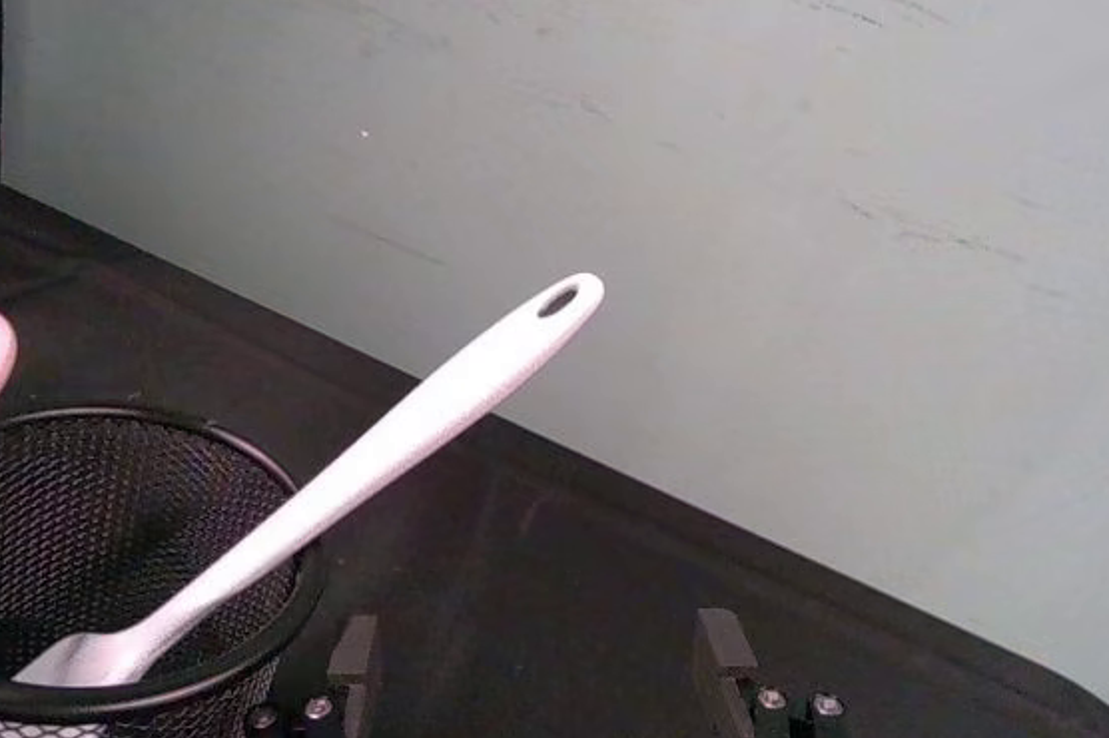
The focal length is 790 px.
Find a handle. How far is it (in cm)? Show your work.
Location: (477, 377)
Endpoints: (140, 641), (601, 282)
Span in the image = sqrt((601 - 140)**2 + (641 - 282)**2) = 584 px
True span ~ 13.2 cm
Distance from the camera = focal length * true span / span in the image = 790 * 13.2 / 584 = 17.9 cm
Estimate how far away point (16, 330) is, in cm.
37.7
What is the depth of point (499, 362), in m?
0.169
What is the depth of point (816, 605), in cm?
37.9
